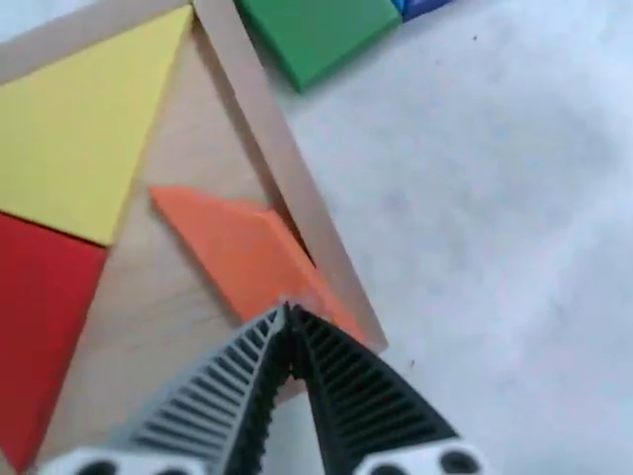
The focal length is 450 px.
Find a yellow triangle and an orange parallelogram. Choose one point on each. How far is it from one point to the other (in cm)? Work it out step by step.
Yellow triangle: pixel (89, 129), depth ≈ 11.7 cm
Orange parallelogram: pixel (241, 257), depth ≈ 12.7 cm
Offset in the image plane ≈ 5.1 cm
Depth offset = 12.7 − 11.7 = 1.0 cm
Distance = √(offset in the image plane² + depth offset²) = √(5.1² + 1.0²) = 5.2 cm
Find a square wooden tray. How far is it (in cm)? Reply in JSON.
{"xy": [277, 149], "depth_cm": 12.5}
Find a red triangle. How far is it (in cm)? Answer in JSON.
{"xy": [40, 327], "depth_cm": 12.1}
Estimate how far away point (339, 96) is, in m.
0.129
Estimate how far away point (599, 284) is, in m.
0.139
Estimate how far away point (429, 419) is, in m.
0.090
